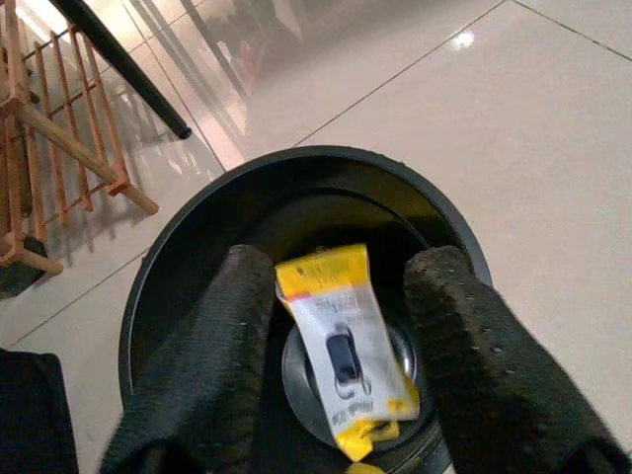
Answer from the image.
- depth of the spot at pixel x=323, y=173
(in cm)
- 30.7 cm from the camera.
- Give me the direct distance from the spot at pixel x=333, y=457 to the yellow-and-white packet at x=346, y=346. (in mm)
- Looks like 114 mm.
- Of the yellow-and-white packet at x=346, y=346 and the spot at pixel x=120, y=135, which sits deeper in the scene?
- Farther: the spot at pixel x=120, y=135
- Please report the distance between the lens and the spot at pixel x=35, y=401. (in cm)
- Approximately 54.3 cm.
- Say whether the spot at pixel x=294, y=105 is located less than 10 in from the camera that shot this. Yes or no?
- no
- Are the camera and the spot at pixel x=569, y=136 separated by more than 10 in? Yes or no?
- yes
